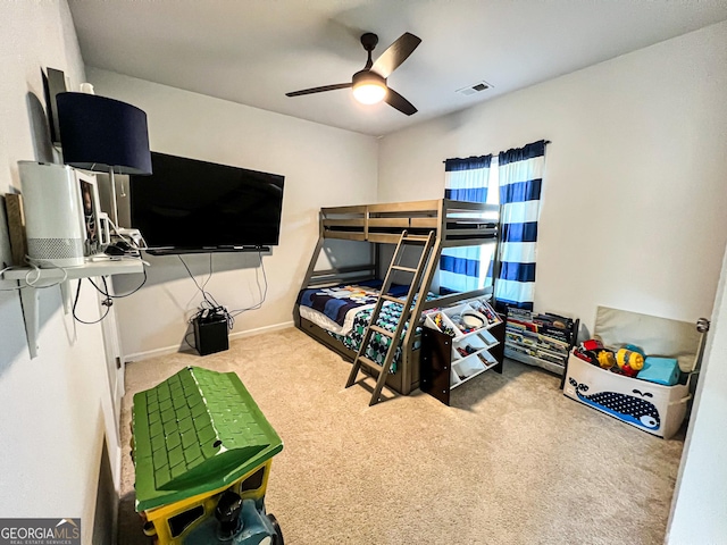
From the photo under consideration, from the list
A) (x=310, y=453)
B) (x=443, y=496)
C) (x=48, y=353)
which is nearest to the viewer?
(x=48, y=353)

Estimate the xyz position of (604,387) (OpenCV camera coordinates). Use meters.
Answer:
(1.77, 0.85, 2.23)

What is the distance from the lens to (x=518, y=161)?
2.89m

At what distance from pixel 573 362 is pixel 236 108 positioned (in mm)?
3988

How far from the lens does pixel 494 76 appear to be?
8.54 ft

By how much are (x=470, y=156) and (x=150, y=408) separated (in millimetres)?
3437

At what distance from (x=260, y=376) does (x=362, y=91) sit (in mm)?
2461

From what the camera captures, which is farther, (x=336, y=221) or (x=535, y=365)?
(x=336, y=221)

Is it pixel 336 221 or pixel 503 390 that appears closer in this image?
pixel 503 390

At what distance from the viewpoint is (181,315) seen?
3.20 metres

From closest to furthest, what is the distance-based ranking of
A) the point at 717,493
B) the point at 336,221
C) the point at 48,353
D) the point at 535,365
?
the point at 48,353 < the point at 717,493 < the point at 535,365 < the point at 336,221

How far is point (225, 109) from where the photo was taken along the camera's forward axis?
3.17 m

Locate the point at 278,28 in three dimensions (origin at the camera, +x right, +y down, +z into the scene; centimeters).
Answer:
(-56, -162, 202)

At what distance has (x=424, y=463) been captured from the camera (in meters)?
1.78

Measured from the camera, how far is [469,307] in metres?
2.70

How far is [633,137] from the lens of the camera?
7.50 ft

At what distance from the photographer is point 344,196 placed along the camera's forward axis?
13.9 ft

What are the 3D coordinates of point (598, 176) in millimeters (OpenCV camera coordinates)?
(1915, -784, 2475)

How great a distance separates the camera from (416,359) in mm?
2469

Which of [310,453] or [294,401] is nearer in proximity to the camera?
[310,453]

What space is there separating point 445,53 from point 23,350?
2.78m

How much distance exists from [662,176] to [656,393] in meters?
1.52

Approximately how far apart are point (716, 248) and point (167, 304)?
178 inches
